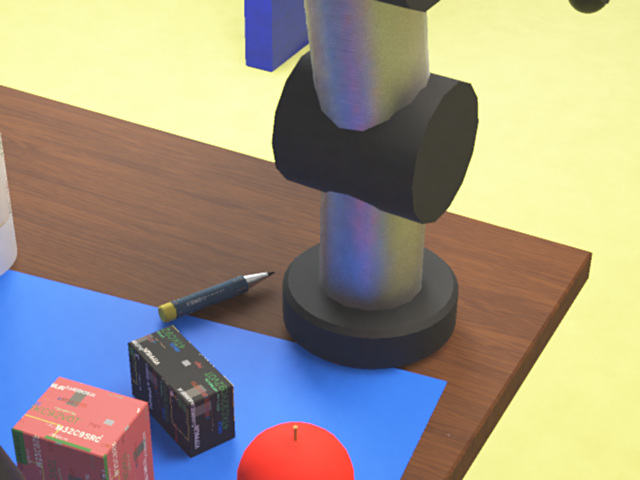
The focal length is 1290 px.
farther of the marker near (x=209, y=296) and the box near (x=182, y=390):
The marker.
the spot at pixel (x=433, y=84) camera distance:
83.5 cm.
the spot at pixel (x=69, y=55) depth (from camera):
294.7 cm.
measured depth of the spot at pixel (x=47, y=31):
305.3 cm.
